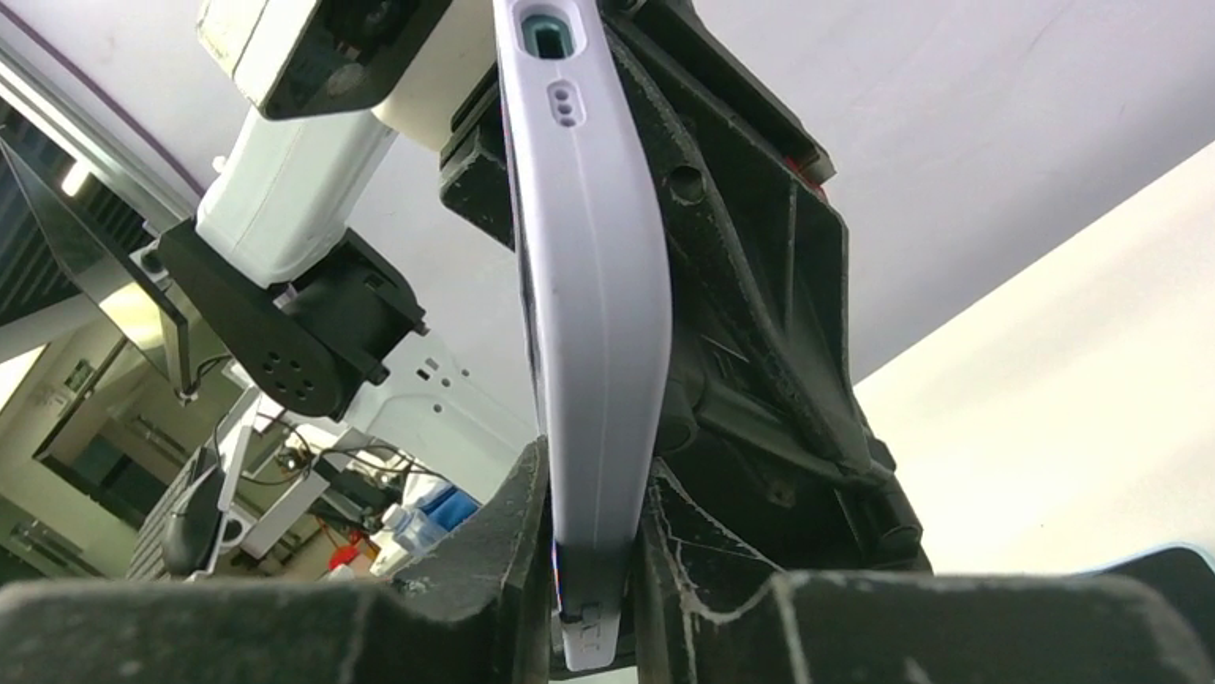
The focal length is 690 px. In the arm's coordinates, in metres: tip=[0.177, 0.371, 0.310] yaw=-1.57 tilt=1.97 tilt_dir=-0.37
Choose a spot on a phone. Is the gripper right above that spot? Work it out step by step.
Phone: at (590, 240)
Spot straight below the gripper: below the picture
Error right in the picture ≈ 0.038 m
Error up in the picture ≈ -0.063 m, ignoring height (the point only appears above the landing spot because of the viewpoint)
Picture right, in the arm's axes = (cos(yaw), sin(yaw)) = (cos(-1.57), sin(-1.57)) = (0.001, -1.000)
Picture up, in the arm's axes = (-sin(yaw), cos(yaw)) = (1.000, 0.001)
Move = error right · picture right + error up · picture up = 0.038 · (0.001, -1.000) + (-0.063) · (1.000, 0.001) = (-0.063, -0.038) m
Goal = tip + move = (0.177, 0.371) + (-0.063, -0.038) = (0.114, 0.333) m
Distance to move = √((-0.063)² + (-0.038)²) = 0.074 m
Lined up (within 0.02 m)? 0.074 ≥ 0.02, so no
